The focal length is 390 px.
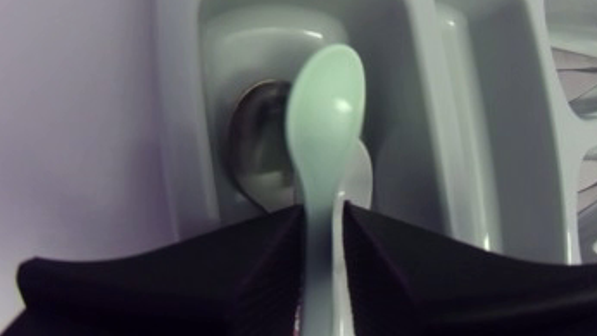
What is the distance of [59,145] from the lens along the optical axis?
0.343ft

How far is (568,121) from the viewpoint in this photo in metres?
0.112

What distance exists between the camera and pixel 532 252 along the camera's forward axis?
12.5 cm

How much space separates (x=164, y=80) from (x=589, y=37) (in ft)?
0.813

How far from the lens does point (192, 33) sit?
0.087 m

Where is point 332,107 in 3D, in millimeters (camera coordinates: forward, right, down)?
(106, 9, -16)

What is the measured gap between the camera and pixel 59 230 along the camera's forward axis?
10.4cm

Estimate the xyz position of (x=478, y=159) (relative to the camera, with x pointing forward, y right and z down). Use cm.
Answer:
(13.9, 6.9, -0.2)

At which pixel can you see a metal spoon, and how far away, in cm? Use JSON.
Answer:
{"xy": [252, 138], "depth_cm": 11.0}

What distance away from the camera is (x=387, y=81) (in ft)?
0.371

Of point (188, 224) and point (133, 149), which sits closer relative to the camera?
point (188, 224)

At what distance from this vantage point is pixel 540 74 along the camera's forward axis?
4.38 inches

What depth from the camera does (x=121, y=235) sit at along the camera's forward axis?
0.111 metres

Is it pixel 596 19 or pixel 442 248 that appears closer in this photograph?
pixel 442 248

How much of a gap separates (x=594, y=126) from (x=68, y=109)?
0.184m

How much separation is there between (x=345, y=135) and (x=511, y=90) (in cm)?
6.7

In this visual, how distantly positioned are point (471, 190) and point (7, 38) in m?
0.174

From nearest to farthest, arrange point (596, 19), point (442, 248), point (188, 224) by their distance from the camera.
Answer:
point (442, 248) < point (188, 224) < point (596, 19)
